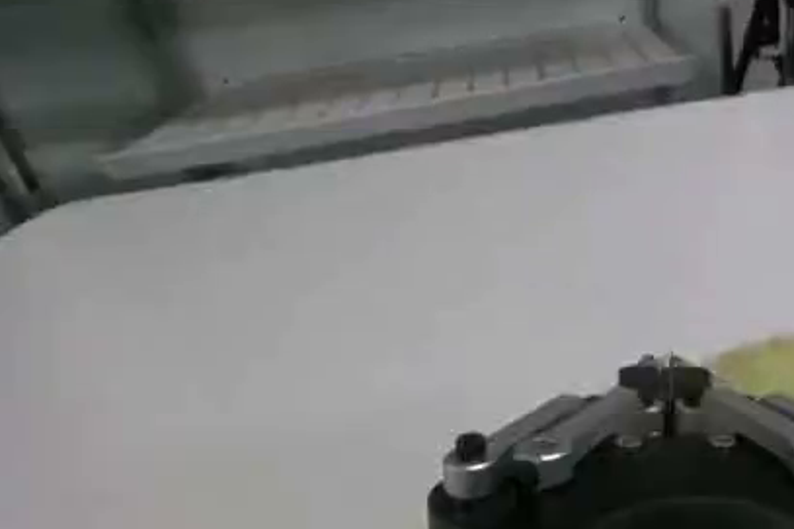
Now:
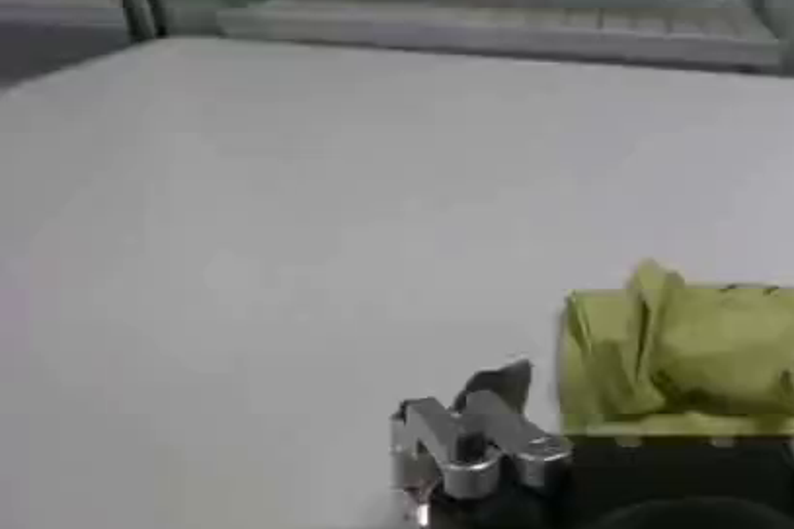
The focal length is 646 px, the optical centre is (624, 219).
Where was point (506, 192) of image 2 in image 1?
[471, 300]
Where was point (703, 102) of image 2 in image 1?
[639, 144]
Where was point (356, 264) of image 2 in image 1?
[332, 434]
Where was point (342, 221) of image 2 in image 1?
[303, 384]
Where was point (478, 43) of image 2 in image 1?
[388, 127]
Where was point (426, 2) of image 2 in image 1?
[323, 97]
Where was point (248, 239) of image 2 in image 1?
[201, 436]
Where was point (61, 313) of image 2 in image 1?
out of view
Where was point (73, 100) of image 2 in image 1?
out of view
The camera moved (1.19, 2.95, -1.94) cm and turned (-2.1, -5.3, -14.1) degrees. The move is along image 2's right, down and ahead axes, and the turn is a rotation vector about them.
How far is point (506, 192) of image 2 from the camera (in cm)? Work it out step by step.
Match in image 1: (471, 300)
Lens distortion: small
With the camera's turn undone = (471, 300) rotated by (2.1, 5.3, 14.1) degrees = (521, 243)
Disparity in y = 243 − 192 = 51 px
Pixels from centre = 243 − 219 = 24 px
Depth = (focal length × move down − pixels from centre × move ahead) / disparity = (646 × 2.95 − 24 × (-1.94)) / 51 = (1905.7 − (-46.56)) / 51 = 1952.26 / 51 = 38.3 cm
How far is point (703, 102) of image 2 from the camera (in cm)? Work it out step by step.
Match in image 1: (639, 144)
Lens distortion: small
With the camera's turn undone = (639, 144) rotated by (2.1, 5.3, 14.1) degrees = (720, 133)
Disparity in y = 133 − 102 = 31 px
Pixels from centre = 133 − 219 = -86 px
Depth = (focal length × move down − pixels from centre × move ahead) / disparity = (646 × 2.95 − (-86) × (-1.94)) / 31 = (1905.7 − 166.84) / 31 = 1738.86 / 31 = 56.1 cm
